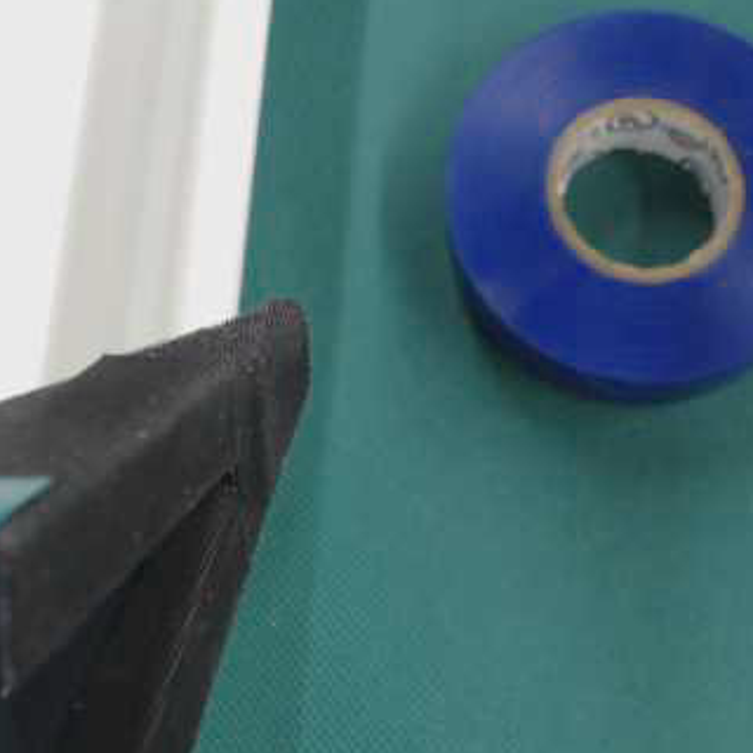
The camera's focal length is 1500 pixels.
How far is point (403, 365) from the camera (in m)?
0.280
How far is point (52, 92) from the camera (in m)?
0.292
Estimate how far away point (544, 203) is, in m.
0.275
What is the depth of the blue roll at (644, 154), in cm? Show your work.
Actual span ≈ 7.5 cm
Endpoints: (644, 12), (644, 398)
Apparent span = 398 - 12 = 386 px
Distance from the camera = focal length * actual span / apparent span = 1500 * 7.5 / 386 = 29.1 cm
